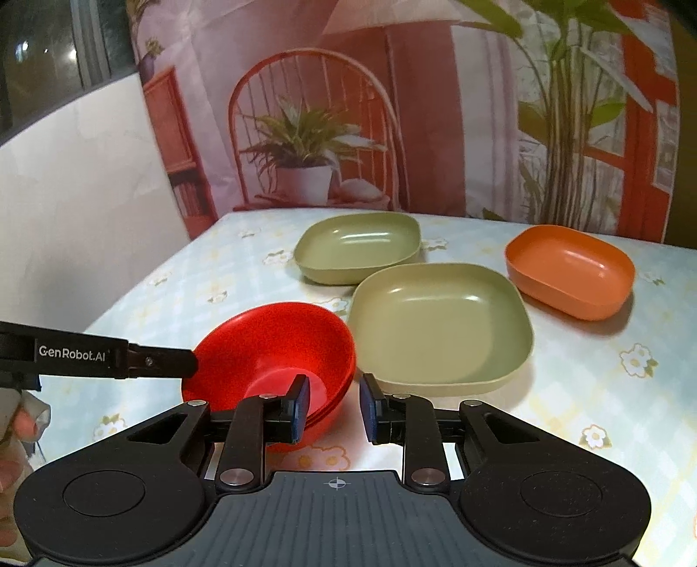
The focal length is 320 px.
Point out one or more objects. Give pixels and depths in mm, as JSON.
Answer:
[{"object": "deeper green square bowl", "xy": [360, 247], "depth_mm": 405}, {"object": "white wall", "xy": [87, 196], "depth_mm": 780}, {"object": "green square plate", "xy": [440, 323], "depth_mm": 268}, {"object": "orange bowl", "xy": [569, 268], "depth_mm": 289}]

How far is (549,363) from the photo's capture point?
21.2 centimetres

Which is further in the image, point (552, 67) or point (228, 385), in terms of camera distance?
point (552, 67)

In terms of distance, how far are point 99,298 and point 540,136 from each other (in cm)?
127.5

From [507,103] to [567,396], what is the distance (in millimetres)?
422

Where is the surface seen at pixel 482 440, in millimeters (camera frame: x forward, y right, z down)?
(66, 35, 32)

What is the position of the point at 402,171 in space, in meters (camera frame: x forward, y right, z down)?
(0.535, 0.121, -0.235)

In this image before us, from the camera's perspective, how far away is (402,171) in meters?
0.537

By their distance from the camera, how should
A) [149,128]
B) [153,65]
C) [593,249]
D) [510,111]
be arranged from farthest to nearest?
[149,128], [153,65], [510,111], [593,249]

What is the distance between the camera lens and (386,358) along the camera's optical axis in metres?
0.252

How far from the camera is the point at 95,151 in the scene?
0.743m

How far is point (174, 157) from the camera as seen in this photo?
76.9 cm

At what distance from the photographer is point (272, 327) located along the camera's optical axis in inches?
8.60

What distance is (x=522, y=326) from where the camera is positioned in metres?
0.217

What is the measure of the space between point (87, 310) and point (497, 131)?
1245 millimetres

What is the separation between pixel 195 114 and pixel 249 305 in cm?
60.2

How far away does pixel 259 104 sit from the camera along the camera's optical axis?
1.865ft

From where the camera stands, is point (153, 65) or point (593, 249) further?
point (153, 65)
